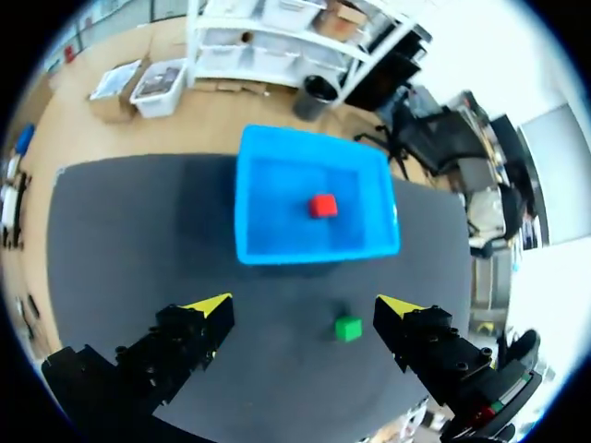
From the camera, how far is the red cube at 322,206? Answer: 10.9 in, roughly.
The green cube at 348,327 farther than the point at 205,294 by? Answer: The green cube at 348,327 sits 1.5 in further back.
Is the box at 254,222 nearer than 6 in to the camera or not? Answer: no
